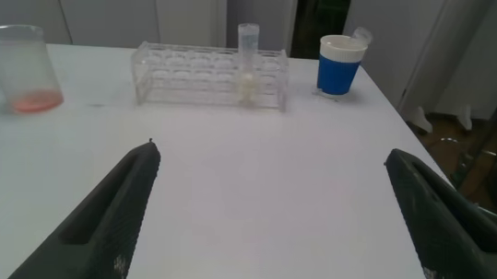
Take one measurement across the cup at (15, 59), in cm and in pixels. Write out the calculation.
Physical size: about 12.3 cm
Endpoints: (5, 26), (31, 113)
Size in the image = sqrt((31 - 5)^2 + (113 - 26)^2) = 91 px
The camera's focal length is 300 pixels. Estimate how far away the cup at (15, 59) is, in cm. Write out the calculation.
Distance = focal length * physical size / size in the image = 300 * 12.3 / 91 = 40.5 cm
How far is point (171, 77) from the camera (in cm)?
47.0
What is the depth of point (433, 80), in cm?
166.4
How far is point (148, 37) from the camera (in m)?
1.343
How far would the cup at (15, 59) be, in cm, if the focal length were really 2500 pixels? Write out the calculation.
Distance = focal length * physical size / size in the image = 2500 * 12.3 / 91 = 337.9 cm
